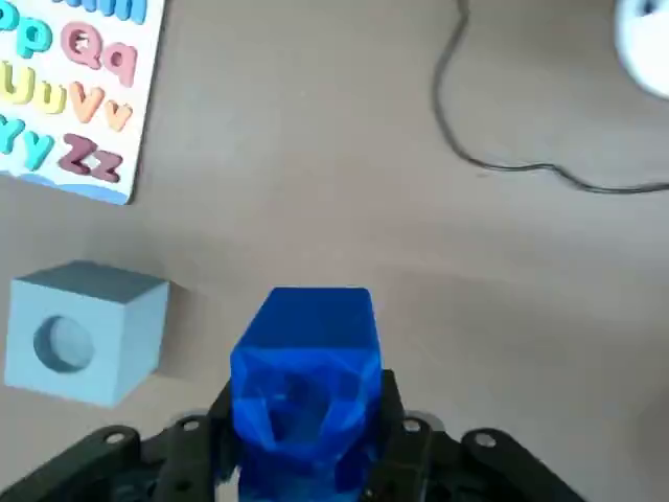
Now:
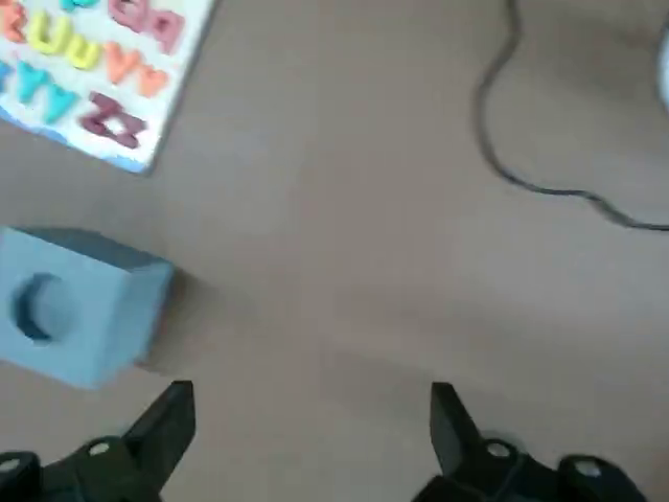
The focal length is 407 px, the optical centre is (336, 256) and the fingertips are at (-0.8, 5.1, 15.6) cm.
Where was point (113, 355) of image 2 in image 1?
[128, 373]
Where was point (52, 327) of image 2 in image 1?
[73, 357]
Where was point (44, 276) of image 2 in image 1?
[56, 317]
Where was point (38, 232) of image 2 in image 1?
[42, 279]
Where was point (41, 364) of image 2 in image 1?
[69, 391]
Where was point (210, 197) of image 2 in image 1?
[191, 215]
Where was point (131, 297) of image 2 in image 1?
[135, 323]
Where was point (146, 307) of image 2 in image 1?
[154, 324]
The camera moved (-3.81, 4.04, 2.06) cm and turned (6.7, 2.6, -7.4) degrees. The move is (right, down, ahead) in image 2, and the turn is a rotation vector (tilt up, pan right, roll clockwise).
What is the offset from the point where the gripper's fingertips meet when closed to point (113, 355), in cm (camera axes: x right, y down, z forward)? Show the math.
In image 1: (128, 373)
Lens distortion: small
Corrected for the turn = (128, 373) rotated by (-6.7, -2.6, 7.4) degrees = (78, 399)
Shift in y = 399 - 355 = 44 px
Pixels from centre = 399 - 256 = 143 px
Depth = (focal length × move down - pixels from centre × move ahead) / shift = (407 × 4.04 - 143 × 2.06) / 44 = (1644.28 - 294.58) / 44 = 1349.7 / 44 = 30.7 cm
Right of the camera ≈ -17.0 cm
Down from the camera ≈ 7.4 cm
Offset = (right, down, depth) - fingertips = (-17.0, 7.4, 30.7) - (-0.8, 5.1, 15.6) = (-16.2, 2.3, 15.1) cm
Between the fingers? no
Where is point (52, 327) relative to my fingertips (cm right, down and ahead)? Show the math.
In image 1: (73, 357)
Lens distortion: small
Corrected for the turn = (73, 357) rotated by (-6.7, -2.6, 7.4) degrees = (22, 374)
Shift in y = 374 - 327 = 47 px
Pixels from centre = 374 - 256 = 118 px
Depth = (focal length × move down - pixels from centre × move ahead) / shift = (407 × 4.04 - 118 × 2.06) / 47 = (1644.28 - 243.08) / 47 = 1401.2 / 47 = 29.8 cm
Right of the camera ≈ -21.0 cm
Down from the camera ≈ 5.3 cm
Offset = (right, down, depth) - fingertips = (-21.0, 5.3, 29.8) - (-0.8, 5.1, 15.6) = (-20.2, 0.2, 14.2) cm
Between the fingers? no
